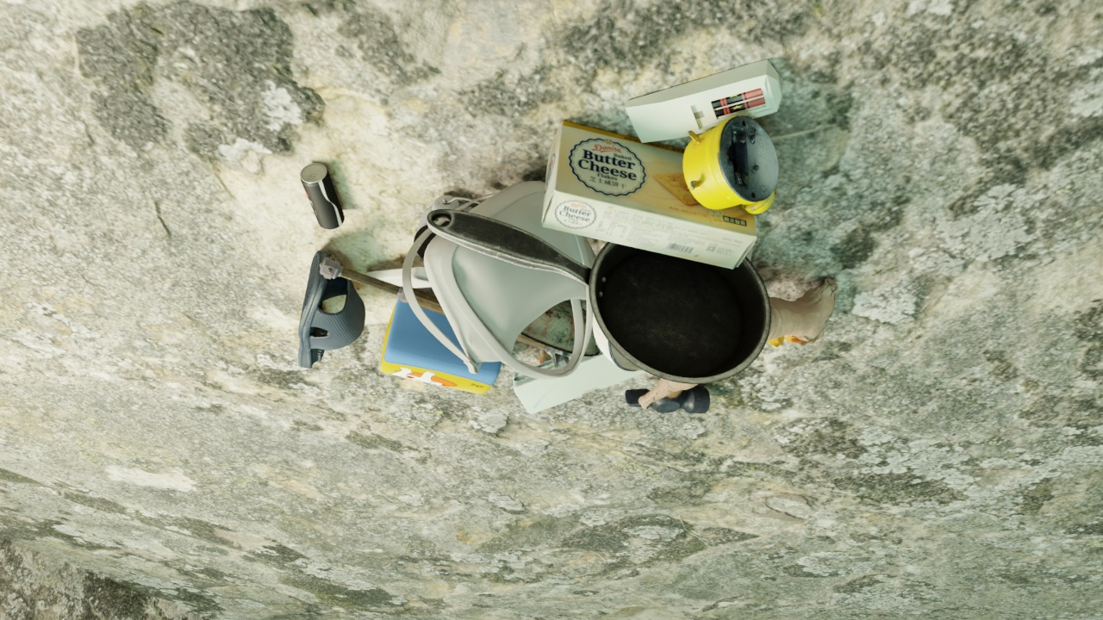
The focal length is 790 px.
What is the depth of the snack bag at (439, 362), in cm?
112.2
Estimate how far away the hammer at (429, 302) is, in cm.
97.4
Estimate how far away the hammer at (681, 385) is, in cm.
108.5
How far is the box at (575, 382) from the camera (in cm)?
110.4
